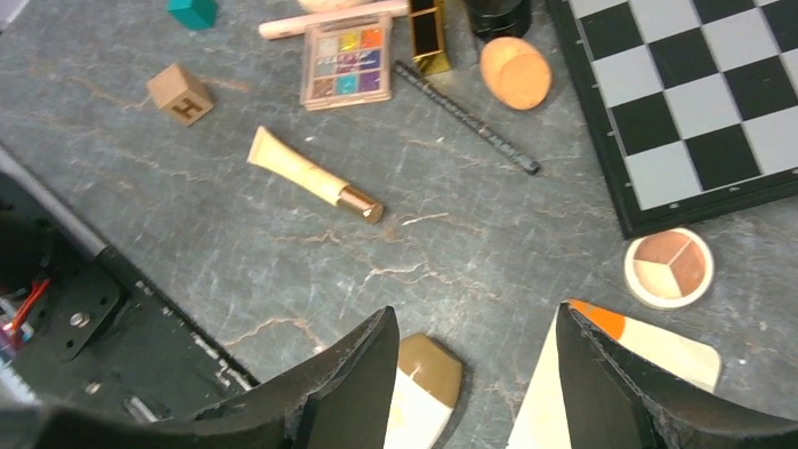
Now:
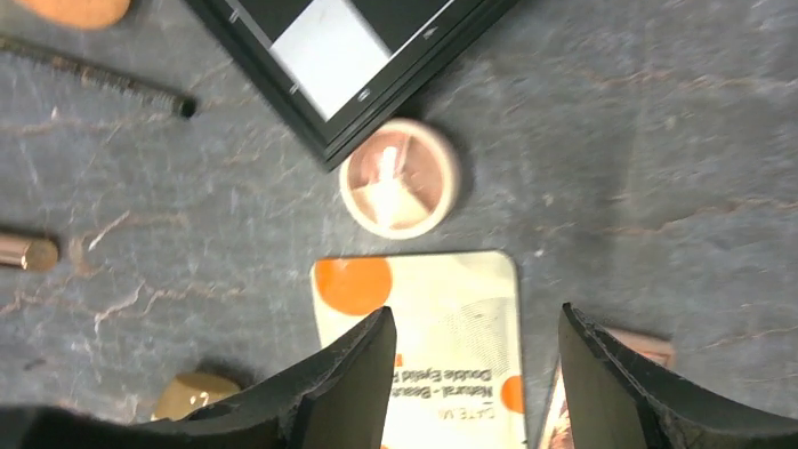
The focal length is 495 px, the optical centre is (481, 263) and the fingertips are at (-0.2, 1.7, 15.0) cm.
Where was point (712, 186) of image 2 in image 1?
out of view
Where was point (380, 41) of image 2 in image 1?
[699, 181]
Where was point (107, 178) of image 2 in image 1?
[447, 188]
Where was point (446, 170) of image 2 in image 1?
[707, 274]
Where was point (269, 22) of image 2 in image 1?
[631, 144]
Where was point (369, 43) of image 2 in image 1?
[691, 180]
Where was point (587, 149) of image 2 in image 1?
out of view
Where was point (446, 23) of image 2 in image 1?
[746, 188]
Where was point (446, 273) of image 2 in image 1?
[667, 346]
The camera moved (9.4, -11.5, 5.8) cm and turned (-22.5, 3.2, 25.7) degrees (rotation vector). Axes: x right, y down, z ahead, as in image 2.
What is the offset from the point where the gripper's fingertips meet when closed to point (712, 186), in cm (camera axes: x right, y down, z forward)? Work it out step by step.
Same point in image 1: out of view, so can't triangulate
Depth by eye ~ 20.3 cm
Right of the camera = (x - centre x) * depth / focal length = (712 - 481) * 20.3 / 495 = 9.5 cm
Down from the camera = (y - centre y) * depth / focal length = (186 - 263) * 20.3 / 495 = -3.2 cm
From the fingertips = (right, down, depth) - fingertips = (9.5, -3.2, 20.3) - (-0.2, 1.7, 15.0) = (9.7, -4.9, 5.3) cm
Between the fingers? no
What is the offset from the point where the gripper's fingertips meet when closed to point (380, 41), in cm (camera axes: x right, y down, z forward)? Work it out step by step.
Same point in image 1: (699, 181)
Lens distortion: small
Corrected for the turn = (699, 181) rotated by (22.5, -3.2, -25.7) degrees = (592, -138)
Disparity in x = 592 - 380 = 212 px
Pixels from centre = 592 - 481 = 111 px
Depth = (focal length * move right - pixels from centre * move ahead) / disparity = (495 * 9.4 - 111 * 5.8) / 212 = (4653 - 643.8) / 212 = 4009.2 / 212 = 18.9 cm
Right of the camera = (x - centre x) * depth / focal length = (380 - 481) * 18.9 / 495 = -3.9 cm
Down from the camera = (y - centre y) * depth / focal length = (41 - 263) * 18.9 / 495 = -8.5 cm
From the fingertips = (right, down, depth) - fingertips = (-3.9, -8.5, 18.9) - (-0.2, 1.7, 15.0) = (-3.7, -10.2, 3.9) cm
Between the fingers? no
